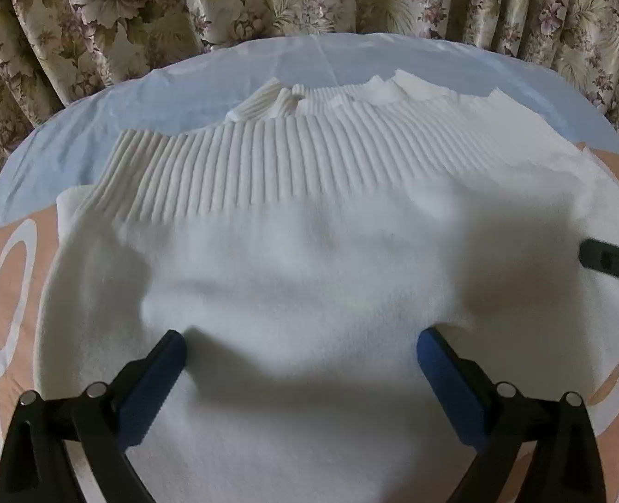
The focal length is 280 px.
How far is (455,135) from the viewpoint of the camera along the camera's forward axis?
17.5 centimetres

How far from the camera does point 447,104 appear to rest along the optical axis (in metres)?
0.202

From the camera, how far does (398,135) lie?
17.1 cm

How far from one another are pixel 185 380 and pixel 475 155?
0.702ft

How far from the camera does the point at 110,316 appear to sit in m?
0.107

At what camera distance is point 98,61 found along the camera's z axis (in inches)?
13.34

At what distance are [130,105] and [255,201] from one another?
25.5cm

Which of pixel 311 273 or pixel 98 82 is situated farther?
pixel 98 82

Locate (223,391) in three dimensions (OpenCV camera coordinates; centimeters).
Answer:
(-3.4, 5.6, 9.9)

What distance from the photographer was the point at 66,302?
0.098 m

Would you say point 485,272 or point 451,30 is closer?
point 485,272

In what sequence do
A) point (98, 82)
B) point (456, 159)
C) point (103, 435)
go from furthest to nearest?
point (98, 82)
point (456, 159)
point (103, 435)

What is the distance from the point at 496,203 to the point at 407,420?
4.85 inches

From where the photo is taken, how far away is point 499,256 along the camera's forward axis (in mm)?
122

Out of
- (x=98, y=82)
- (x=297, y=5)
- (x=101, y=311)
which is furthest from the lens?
(x=98, y=82)

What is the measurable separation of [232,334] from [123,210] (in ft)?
0.327

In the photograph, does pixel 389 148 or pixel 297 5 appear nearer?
pixel 389 148

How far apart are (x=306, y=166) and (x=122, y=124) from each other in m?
0.230

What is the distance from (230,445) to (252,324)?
0.170 ft

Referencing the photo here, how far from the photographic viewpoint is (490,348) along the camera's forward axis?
0.346 feet

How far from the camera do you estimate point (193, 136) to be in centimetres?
17.2

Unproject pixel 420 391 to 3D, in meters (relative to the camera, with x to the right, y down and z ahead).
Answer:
(0.046, 0.057, 0.099)

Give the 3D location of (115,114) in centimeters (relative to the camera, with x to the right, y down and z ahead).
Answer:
(-22.6, -16.0, 24.5)
